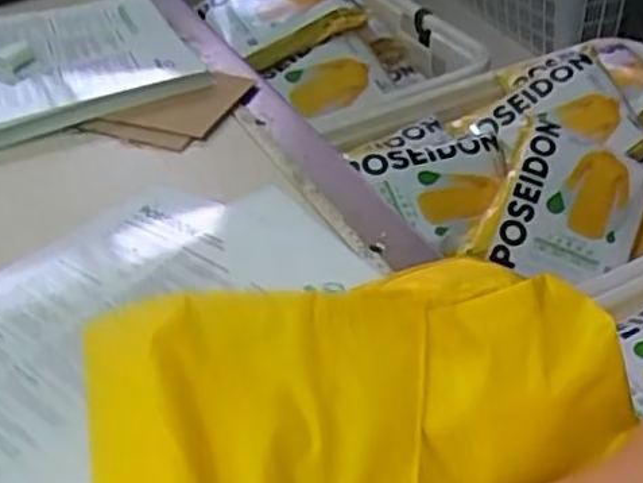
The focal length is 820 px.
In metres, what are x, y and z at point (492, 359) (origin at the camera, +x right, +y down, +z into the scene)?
(0.070, 0.049, 0.332)

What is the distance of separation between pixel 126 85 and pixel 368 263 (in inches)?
11.09

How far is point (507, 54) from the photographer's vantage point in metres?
2.837

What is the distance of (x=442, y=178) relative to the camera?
132.4 centimetres

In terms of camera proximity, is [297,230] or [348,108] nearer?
[297,230]

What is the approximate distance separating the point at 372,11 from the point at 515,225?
2.534 feet

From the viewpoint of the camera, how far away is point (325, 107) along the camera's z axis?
158.3 cm

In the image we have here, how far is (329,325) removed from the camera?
346mm

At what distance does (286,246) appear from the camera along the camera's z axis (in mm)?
514

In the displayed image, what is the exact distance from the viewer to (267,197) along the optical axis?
22.01 inches

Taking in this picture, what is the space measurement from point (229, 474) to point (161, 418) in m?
0.033

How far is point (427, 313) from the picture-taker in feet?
1.195

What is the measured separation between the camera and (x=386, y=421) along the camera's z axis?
0.343 m

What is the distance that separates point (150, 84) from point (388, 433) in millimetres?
423

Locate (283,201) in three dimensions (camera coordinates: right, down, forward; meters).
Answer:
(-0.025, -0.027, 0.554)

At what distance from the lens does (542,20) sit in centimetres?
277.4

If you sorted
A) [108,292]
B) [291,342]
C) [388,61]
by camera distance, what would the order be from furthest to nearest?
1. [388,61]
2. [108,292]
3. [291,342]

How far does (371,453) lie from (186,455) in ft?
0.259

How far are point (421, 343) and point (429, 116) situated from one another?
1.233 m

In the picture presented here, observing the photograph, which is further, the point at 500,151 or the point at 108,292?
the point at 500,151

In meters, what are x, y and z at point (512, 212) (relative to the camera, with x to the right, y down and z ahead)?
(0.304, -0.046, 1.278)

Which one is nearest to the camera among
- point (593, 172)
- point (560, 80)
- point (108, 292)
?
point (108, 292)

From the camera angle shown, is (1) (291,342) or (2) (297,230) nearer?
(1) (291,342)
